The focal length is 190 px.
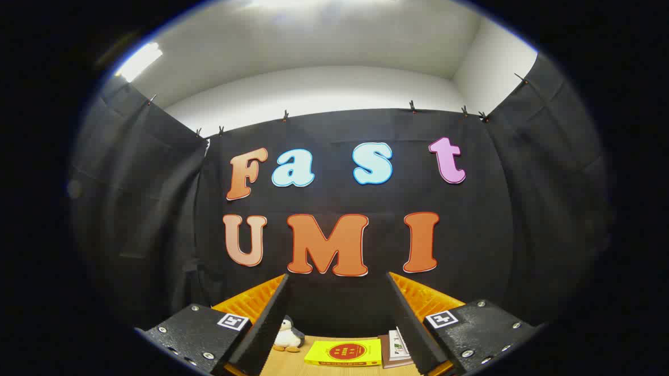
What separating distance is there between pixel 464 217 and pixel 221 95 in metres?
2.82

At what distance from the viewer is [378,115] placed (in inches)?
35.92

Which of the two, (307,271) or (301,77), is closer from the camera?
(307,271)

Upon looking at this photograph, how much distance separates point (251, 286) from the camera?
763 mm

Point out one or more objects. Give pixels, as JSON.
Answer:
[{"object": "small white plush toy", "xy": [287, 335]}, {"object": "yellow book", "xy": [344, 352]}]

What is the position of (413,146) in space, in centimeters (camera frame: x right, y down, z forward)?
(37.3, -23.0, 81.3)

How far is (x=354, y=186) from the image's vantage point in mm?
806

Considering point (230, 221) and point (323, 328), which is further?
point (230, 221)

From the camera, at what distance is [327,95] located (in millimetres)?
1665

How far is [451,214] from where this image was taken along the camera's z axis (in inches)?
26.70

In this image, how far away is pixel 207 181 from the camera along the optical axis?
1036 mm

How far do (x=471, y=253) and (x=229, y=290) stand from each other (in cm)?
127.2

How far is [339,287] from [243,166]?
34.93 inches

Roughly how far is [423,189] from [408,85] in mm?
1724

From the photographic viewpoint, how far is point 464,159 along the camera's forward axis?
74.4 cm

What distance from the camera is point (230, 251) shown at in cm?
85.0

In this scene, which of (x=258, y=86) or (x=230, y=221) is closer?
(x=230, y=221)

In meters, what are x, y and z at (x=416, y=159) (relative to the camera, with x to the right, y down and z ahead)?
(0.375, -0.153, 0.788)
